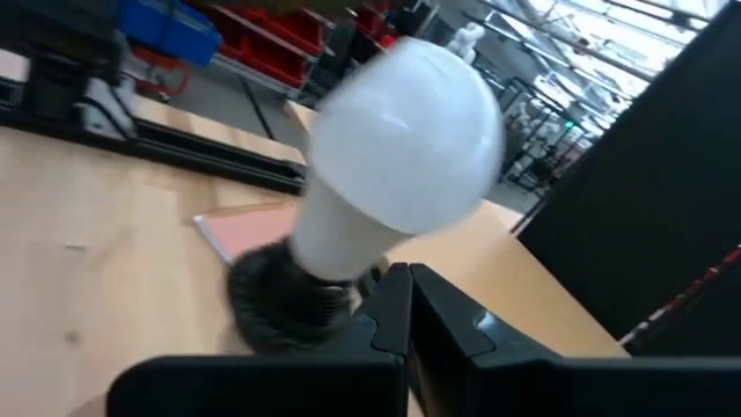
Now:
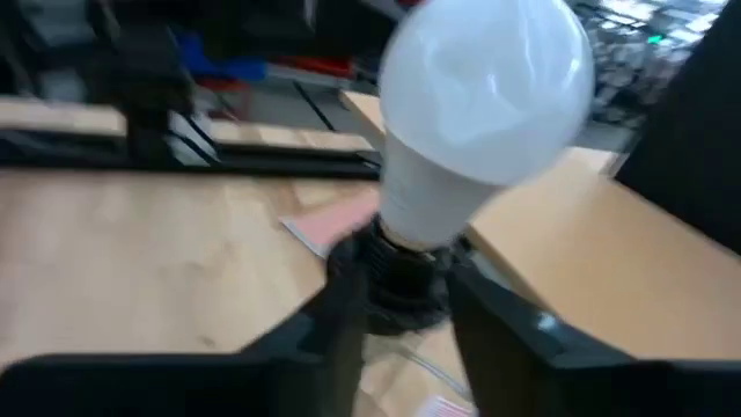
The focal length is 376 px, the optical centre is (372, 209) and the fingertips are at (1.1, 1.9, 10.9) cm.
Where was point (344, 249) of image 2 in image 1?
[250, 264]
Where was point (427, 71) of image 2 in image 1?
[362, 124]
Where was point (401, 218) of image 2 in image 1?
[311, 248]
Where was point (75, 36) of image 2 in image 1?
out of view
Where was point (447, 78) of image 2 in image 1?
[378, 133]
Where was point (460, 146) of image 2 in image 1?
[378, 192]
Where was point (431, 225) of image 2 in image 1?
[339, 259]
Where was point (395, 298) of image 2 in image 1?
[288, 323]
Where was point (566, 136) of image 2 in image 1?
[474, 198]
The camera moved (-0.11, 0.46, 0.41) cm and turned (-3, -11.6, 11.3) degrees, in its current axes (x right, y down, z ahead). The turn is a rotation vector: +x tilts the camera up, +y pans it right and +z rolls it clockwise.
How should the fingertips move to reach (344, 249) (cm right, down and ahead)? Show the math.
Match in image 1: (250, 264)
Lens distortion: small
Without the rotation = (250, 264) rotated by (3, 11.6, -11.3) degrees = (341, 257)
Disparity in y = 257 - 249 = 8 px, too small to triangulate
Depth ≈ 14.6 cm
Right of the camera = (x - centre x) * depth / focal length = (344 - 372) * 14.6 / 376 = -1.1 cm
Down from the camera = (y - centre y) * depth / focal length = (249 - 209) * 14.6 / 376 = 1.6 cm
Offset = (right, down, depth) - fingertips = (-1.1, 1.6, 14.6) - (1.1, 1.9, 10.9) = (-2.2, -0.3, 3.7) cm
Between the fingers? no
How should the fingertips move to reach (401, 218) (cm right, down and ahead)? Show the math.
Match in image 1: (311, 248)
Lens distortion: small
Without the rotation = (311, 248) rotated by (3, 11.6, -11.3) degrees = (394, 232)
Disparity in y = 232 - 218 = 14 px
Pixels from centre = 232 - 209 = 23 px
Depth = (focal length * move down - pixels from centre * move ahead) / disparity = (376 * 0.46 - 23 * 0.41) / 14 = (172.96 - 9.43) / 14 = 163.53 / 14 = 11.7 cm
Right of the camera = (x - centre x) * depth / focal length = (401 - 372) * 11.7 / 376 = 0.9 cm
Down from the camera = (y - centre y) * depth / focal length = (218 - 209) * 11.7 / 376 = 0.3 cm
Offset = (right, down, depth) - fingertips = (0.9, 0.3, 11.7) - (1.1, 1.9, 10.9) = (-0.2, -1.6, 0.8) cm
Between the fingers? maybe
